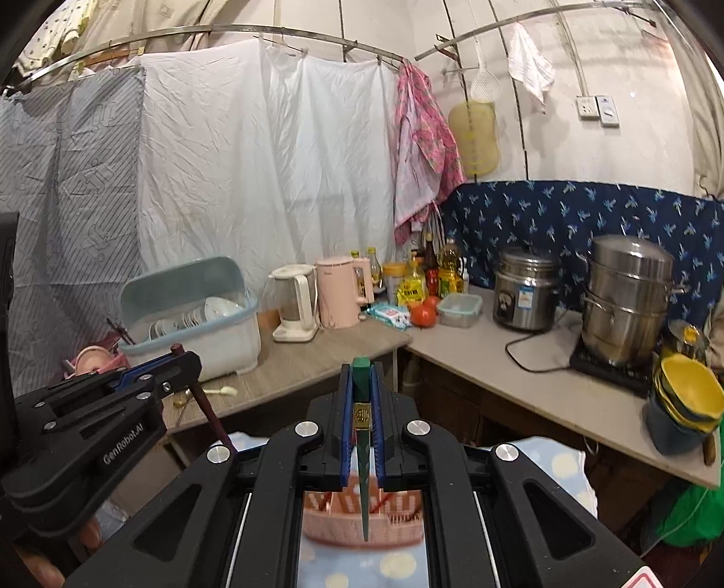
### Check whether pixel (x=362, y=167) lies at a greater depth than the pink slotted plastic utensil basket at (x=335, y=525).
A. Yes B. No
A

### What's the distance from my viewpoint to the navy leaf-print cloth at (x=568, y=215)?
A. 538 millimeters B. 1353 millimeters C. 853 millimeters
C

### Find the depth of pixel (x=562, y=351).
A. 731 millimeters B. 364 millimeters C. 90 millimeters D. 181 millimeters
A

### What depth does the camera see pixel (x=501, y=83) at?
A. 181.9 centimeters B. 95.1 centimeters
B

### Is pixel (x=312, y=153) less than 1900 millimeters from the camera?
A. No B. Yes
B

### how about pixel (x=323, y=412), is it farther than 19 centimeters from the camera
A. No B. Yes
A

